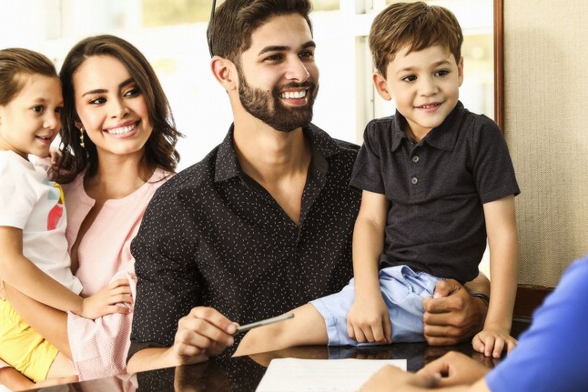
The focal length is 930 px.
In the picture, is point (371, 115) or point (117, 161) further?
point (371, 115)

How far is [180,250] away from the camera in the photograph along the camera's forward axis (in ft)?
7.10

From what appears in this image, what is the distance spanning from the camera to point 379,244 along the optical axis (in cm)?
209

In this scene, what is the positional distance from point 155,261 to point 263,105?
448mm

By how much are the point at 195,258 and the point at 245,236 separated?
128mm

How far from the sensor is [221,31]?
2351mm

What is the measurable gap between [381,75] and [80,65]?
987mm

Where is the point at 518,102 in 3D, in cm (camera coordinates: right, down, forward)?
(52, -22, 215)

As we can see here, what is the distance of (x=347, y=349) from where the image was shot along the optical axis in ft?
6.11

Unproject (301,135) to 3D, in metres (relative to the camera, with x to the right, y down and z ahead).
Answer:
(0.02, -0.15, 2.33)

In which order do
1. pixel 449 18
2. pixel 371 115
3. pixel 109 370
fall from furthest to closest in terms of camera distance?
pixel 371 115
pixel 109 370
pixel 449 18

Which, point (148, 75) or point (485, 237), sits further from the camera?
point (148, 75)

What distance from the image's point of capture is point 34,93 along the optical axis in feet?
8.50

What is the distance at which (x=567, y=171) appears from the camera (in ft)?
6.82

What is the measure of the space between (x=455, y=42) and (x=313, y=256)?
59cm

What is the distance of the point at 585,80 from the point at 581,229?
1.07ft

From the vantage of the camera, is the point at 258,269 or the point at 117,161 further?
the point at 117,161

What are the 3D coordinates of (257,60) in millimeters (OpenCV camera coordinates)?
(-89, -328, 2246)

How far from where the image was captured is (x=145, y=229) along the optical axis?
7.22 ft

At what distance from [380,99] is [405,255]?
132cm

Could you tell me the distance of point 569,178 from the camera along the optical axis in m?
2.08

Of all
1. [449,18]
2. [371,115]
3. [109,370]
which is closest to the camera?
[449,18]

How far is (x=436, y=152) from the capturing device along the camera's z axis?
2046 millimetres
